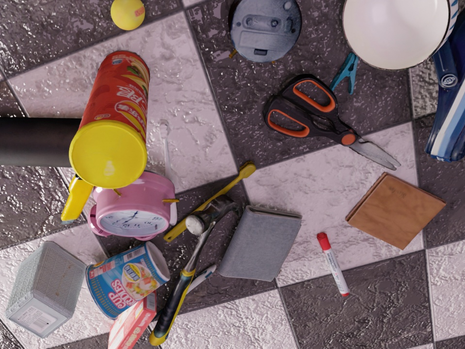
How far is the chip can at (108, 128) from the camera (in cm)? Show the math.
Opposite edges: (116, 51), (112, 189)
Real size parallel to the image plane: about 15.4 cm
Apparent size = sqrt((116 - 112)^2 + (189 - 51)^2) = 138 px
Focal length: about 440 px
Depth = focal length * real size / apparent size = 440 * 15.4 / 138 = 49.1 cm
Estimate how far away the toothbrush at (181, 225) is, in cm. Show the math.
Opposite edges: (167, 241), (254, 163)
Real size parallel to the image plane: about 17.9 cm
Apparent size = sqrt((254 - 167)^2 + (241 - 163)^2) = 117 px
Depth = focal length * real size / apparent size = 440 * 17.9 / 117 = 67.3 cm
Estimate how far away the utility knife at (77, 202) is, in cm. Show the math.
Opposite edges: (83, 180), (63, 224)
Real size parallel to the image plane: about 7.0 cm
Apparent size = sqrt((83 - 63)^2 + (224 - 180)^2) = 48 px
Depth = focal length * real size / apparent size = 440 * 7.0 / 48 = 64.2 cm
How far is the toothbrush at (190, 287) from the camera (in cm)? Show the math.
Opposite edges: (153, 321), (215, 264)
Real size parallel to the image plane: about 15.0 cm
Apparent size = sqrt((215 - 153)^2 + (321 - 264)^2) = 84 px
Depth = focal length * real size / apparent size = 440 * 15.0 / 84 = 78.6 cm
